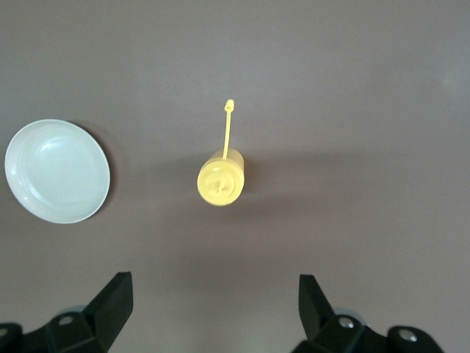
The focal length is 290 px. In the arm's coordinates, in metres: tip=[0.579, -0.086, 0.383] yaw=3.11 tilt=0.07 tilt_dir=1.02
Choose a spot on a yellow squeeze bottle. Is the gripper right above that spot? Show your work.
Yellow squeeze bottle: pixel (221, 179)
Spot straight below the gripper: (232, 193)
Offset right in the picture ≈ -0.016 m
Offset up in the picture ≈ 0.020 m
Picture right, in the arm's axes = (cos(yaw), sin(yaw)) = (cos(3.11), sin(3.11)) = (-1.000, 0.032)
Picture up, in the arm's axes = (-sin(yaw), cos(yaw)) = (-0.032, -1.000)
Move = offset right * picture right + offset up * picture up = -0.016 * (-1.000, 0.032) + 0.020 * (-0.032, -1.000) = (0.015, -0.021) m
New position = tip + move = (0.579, -0.086) + (0.015, -0.021) = (0.594, -0.107) m
Length of the move = sqrt(0.015^2 + (-0.021)^2) = 0.026 m
Lined up (within 0.02 m)? 0.026 >= 0.02, so no
